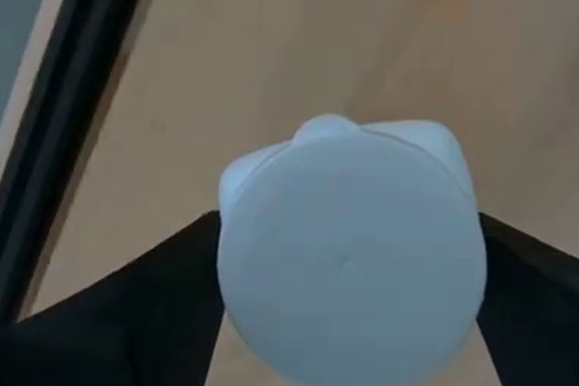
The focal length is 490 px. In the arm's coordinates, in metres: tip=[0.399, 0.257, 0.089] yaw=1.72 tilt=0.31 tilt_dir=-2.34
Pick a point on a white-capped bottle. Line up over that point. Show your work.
White-capped bottle: at (349, 254)
Spot straight below the gripper: (352, 239)
Gap right in the image ≈ 0.003 m
Gap up in the image ≈ 0.009 m, ignoring height (the point only appears below the landing spot because of the viewpoint)
Image right, in the arm's axes = (cos(yaw), sin(yaw)) = (cos(1.72), sin(1.72)) = (-0.149, 0.989)
Image up, in the arm's axes = (-sin(yaw), cos(yaw)) = (-0.989, -0.149)
Move = gap right × image right + gap up × image up = 0.003 × (-0.149, 0.989) + 0.009 × (-0.989, -0.149) = (-0.009, 0.002) m
New position = tip + move = (0.399, 0.257) + (-0.009, 0.002) = (0.390, 0.259) m
Length of the move = √((-0.009)² + 0.002²) = 0.009 m
Lined up before moving (within 0.02 m)? 0.009 < 0.02, so yes
